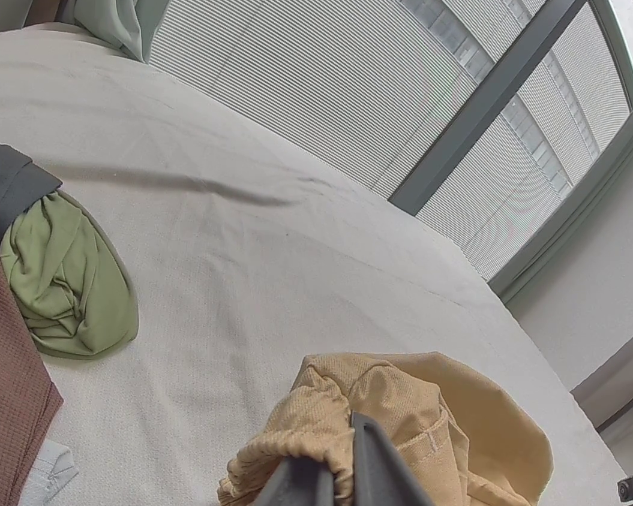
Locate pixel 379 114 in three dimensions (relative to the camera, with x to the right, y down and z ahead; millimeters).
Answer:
(262, -589, 1241)

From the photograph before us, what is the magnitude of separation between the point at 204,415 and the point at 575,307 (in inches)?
83.17

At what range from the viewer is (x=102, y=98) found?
48.3 cm

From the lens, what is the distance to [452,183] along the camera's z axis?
4.661 feet

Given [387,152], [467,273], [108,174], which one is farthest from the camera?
[387,152]

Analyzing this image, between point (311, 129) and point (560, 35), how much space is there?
1.282 metres

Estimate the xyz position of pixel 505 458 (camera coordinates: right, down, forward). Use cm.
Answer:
(17.9, 19.8, 23.3)

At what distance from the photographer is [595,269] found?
1.467m

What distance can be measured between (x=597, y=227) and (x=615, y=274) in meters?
0.323

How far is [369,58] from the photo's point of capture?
108.0 centimetres

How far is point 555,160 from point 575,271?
706 millimetres

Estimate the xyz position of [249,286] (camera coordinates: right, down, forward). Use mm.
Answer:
(-78, 38, 356)

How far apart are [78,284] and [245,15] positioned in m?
1.075

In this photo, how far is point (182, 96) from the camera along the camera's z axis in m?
0.783

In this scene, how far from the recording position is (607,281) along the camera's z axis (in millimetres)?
1389

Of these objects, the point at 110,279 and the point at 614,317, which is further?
the point at 614,317

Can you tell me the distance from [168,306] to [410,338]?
1.212 ft

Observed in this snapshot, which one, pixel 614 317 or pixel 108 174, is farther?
pixel 614 317

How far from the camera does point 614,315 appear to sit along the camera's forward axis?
1.306 metres

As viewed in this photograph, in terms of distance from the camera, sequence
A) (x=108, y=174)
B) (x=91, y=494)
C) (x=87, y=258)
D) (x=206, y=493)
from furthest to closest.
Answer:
(x=108, y=174) → (x=87, y=258) → (x=206, y=493) → (x=91, y=494)

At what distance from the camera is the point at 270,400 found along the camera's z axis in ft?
0.834

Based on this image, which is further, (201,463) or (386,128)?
(386,128)

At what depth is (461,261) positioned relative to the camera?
1.310 m
